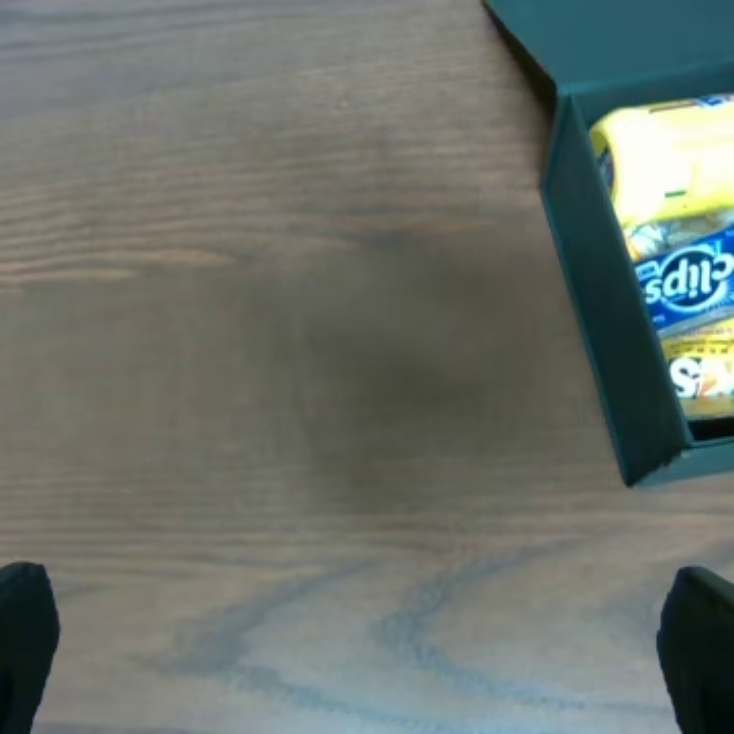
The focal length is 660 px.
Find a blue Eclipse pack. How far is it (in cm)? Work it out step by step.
Position in the image: (716, 278)
Edges: (703, 236), (730, 317)
Apparent size = √((730 − 703)² + (317 − 236)²) = 85 px
Actual size ≈ 4.2 cm
Depth = focal length × actual size / apparent size = 660 × 4.2 / 85 = 32.6 cm
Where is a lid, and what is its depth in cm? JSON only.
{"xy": [594, 39], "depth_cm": 34.8}
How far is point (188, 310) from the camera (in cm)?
39.4
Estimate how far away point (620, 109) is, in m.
0.316
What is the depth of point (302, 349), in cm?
37.6
